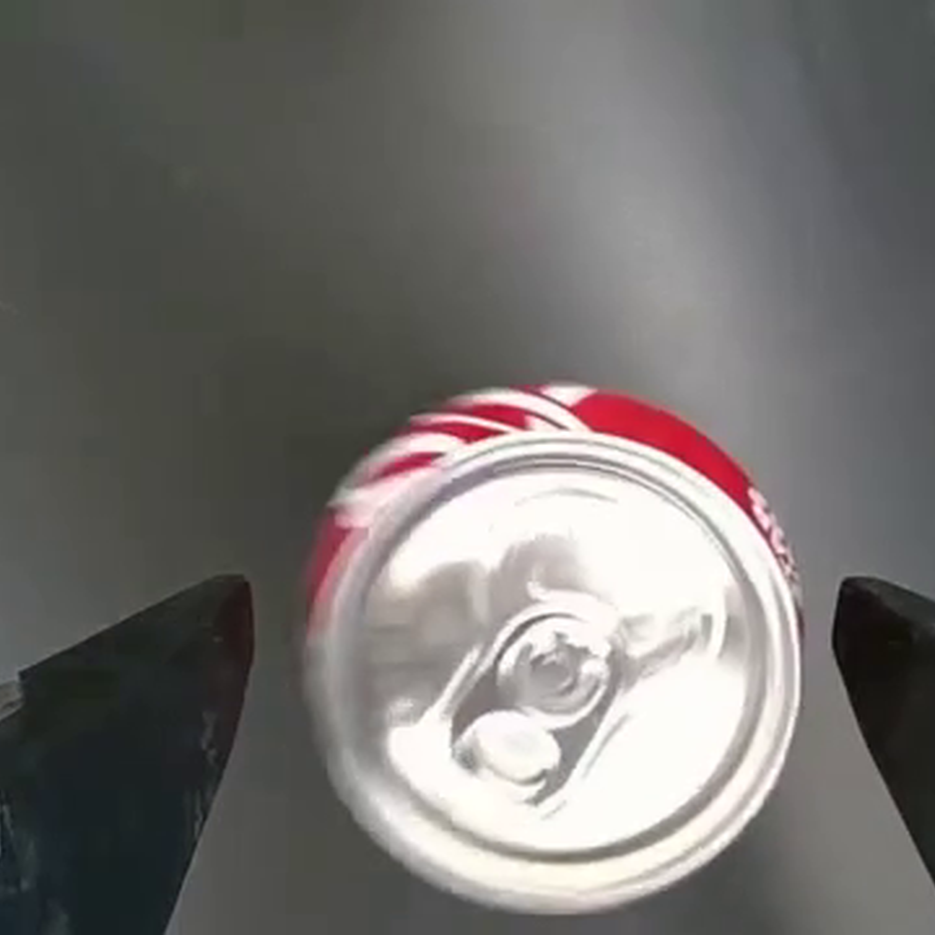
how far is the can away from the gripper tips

0.6 cm

